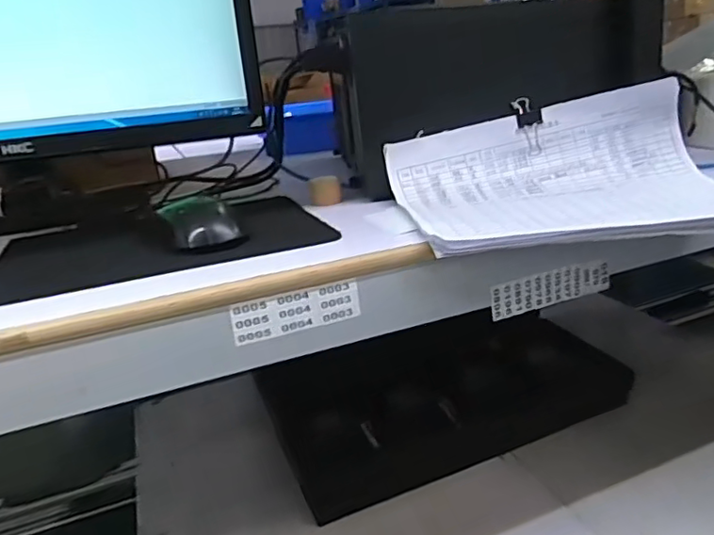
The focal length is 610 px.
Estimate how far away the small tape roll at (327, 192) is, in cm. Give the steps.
Edge pixels: (308, 190), (341, 190)
Actual size ~ 3.4 cm
Apparent size = 341 - 308 = 33 px
Depth = focal length * actual size / apparent size = 610 * 3.4 / 33 = 62.8 cm
